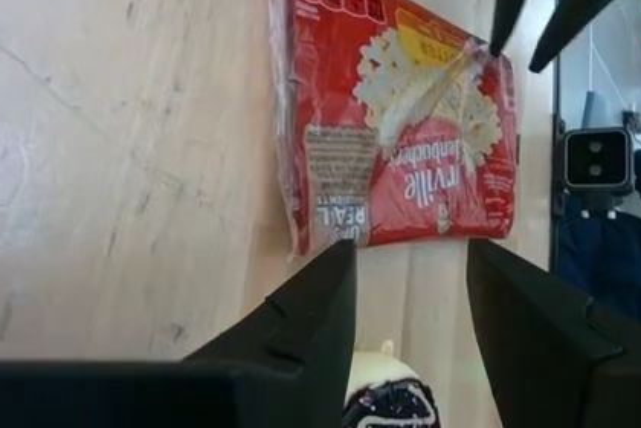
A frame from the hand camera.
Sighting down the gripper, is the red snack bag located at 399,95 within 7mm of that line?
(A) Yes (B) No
(B) No

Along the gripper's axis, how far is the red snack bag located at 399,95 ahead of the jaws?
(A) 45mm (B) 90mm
(B) 90mm

